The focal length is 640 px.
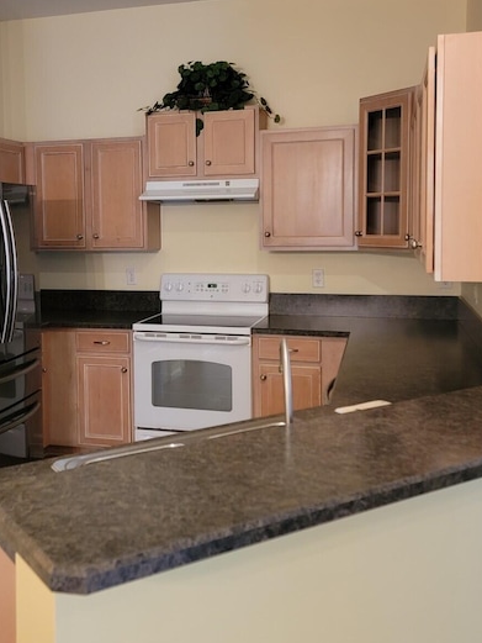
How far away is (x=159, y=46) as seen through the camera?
4181mm

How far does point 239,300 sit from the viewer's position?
4.26 metres

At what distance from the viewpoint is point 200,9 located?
407 centimetres

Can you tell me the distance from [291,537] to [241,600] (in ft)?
0.43

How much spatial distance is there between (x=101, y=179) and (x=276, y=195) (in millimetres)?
1178

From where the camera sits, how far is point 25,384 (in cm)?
344

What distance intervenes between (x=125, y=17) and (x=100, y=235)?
1519mm

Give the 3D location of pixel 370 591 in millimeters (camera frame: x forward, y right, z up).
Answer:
(1292, 238, -499)

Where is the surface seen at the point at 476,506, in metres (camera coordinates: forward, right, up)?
(1.42, 0.48, -0.37)

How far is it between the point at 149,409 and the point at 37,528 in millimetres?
3072

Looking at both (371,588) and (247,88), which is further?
(247,88)

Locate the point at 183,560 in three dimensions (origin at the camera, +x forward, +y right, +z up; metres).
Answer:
(0.95, -0.08, -0.34)

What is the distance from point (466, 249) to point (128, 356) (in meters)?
2.49

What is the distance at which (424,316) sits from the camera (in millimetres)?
4094

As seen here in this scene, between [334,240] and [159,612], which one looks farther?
[334,240]

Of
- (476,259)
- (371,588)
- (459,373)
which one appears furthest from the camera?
(459,373)

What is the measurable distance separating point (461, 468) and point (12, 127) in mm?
4160

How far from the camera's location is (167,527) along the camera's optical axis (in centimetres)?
99

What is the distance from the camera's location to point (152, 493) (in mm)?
1110

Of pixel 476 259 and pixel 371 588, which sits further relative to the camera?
pixel 476 259

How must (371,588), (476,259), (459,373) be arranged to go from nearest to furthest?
1. (371,588)
2. (476,259)
3. (459,373)

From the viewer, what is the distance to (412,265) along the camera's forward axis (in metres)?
4.07

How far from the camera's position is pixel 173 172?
398 centimetres
